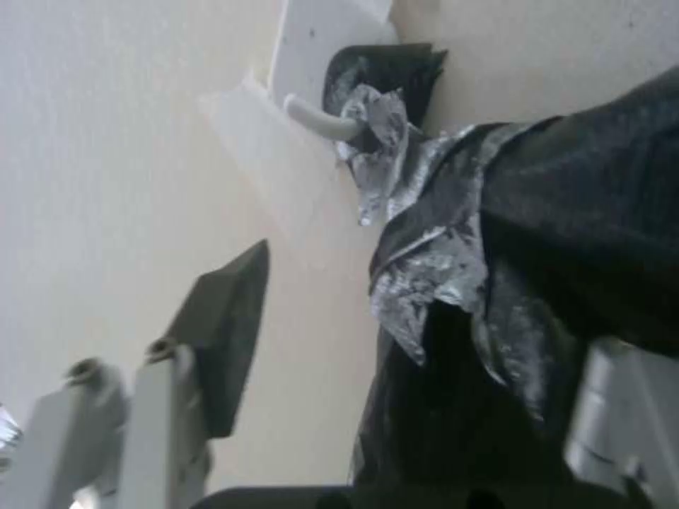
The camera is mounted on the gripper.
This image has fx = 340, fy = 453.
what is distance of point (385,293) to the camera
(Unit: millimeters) The camera is 130 mm from point (385,293).
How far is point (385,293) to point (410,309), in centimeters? The distance is about 1.0 cm.
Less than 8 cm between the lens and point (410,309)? No
